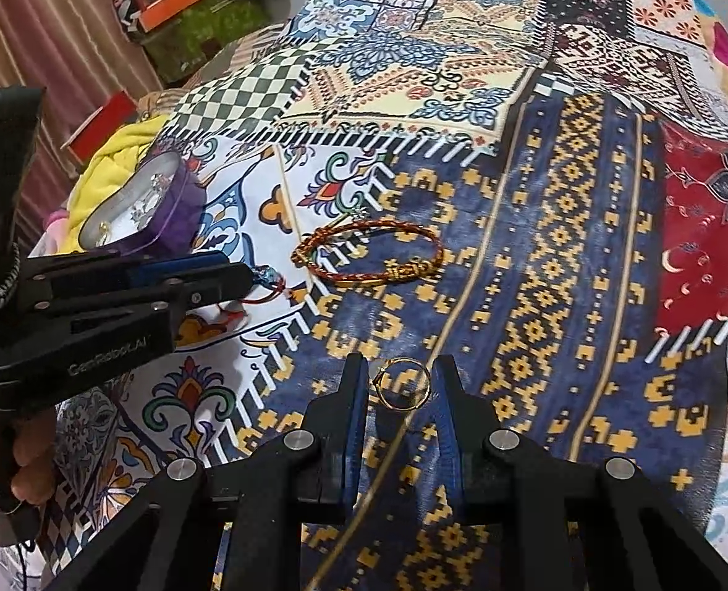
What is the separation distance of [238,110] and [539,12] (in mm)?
442

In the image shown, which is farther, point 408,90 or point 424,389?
point 408,90

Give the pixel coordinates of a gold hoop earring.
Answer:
(405, 383)

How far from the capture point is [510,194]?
0.178 meters

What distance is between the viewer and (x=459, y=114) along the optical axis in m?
0.190

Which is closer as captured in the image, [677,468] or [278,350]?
[677,468]

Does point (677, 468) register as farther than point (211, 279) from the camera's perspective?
No

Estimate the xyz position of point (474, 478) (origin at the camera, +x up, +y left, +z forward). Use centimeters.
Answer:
(-3.9, -2.2, 7.1)

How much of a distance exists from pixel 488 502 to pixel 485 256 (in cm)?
12.9

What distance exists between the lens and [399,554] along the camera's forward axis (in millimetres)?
110

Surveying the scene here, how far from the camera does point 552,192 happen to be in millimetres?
167

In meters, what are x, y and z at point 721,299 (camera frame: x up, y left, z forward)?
(-0.004, -0.131, 0.094)

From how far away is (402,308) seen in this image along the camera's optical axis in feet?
0.543

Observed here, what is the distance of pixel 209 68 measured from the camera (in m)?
0.956

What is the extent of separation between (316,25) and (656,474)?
2.009 feet

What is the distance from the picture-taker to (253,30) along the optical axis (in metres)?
1.361

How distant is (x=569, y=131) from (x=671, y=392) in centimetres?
14.6

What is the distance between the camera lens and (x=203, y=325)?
0.186 m
